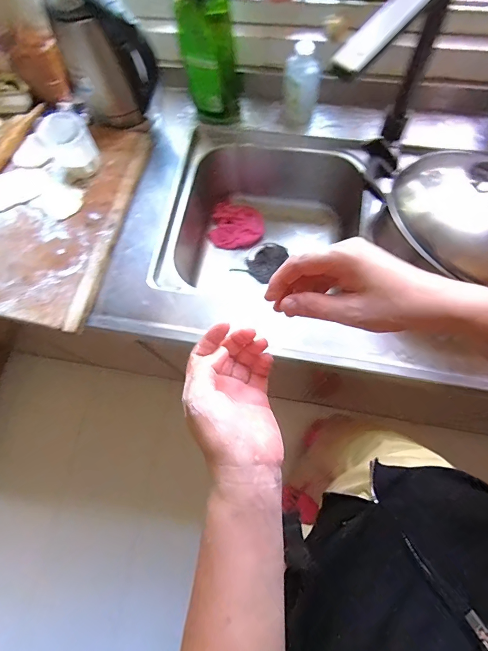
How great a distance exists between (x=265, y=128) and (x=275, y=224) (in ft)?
0.767

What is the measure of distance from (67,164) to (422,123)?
75.0 cm

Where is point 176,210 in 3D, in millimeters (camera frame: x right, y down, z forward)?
(-139, -236, 741)

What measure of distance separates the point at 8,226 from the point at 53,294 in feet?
0.580

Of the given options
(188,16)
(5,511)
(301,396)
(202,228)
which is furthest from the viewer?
(5,511)

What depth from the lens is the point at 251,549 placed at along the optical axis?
26.1cm

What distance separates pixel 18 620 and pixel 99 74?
1716 mm

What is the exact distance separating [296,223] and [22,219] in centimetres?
60.3

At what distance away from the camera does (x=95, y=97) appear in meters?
0.699

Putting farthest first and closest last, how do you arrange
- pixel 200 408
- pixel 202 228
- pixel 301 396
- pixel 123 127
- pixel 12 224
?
1. pixel 301 396
2. pixel 202 228
3. pixel 123 127
4. pixel 12 224
5. pixel 200 408

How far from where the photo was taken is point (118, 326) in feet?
2.059

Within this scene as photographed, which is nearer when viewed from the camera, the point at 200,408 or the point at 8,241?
the point at 200,408

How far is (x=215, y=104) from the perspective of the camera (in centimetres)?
73.0

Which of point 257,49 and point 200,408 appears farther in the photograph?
point 257,49

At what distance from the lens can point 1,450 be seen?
1421mm

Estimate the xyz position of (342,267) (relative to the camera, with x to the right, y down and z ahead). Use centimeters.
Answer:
(7.4, -4.3, 27.2)

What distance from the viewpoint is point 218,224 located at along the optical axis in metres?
0.911

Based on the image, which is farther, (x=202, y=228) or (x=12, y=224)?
(x=202, y=228)

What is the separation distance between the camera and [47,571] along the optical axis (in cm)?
139.8

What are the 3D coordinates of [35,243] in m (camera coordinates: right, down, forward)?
(-0.383, -0.151, 0.666)

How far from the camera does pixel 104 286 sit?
0.677 meters

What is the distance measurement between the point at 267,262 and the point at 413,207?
15.49 inches

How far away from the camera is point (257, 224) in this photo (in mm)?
898
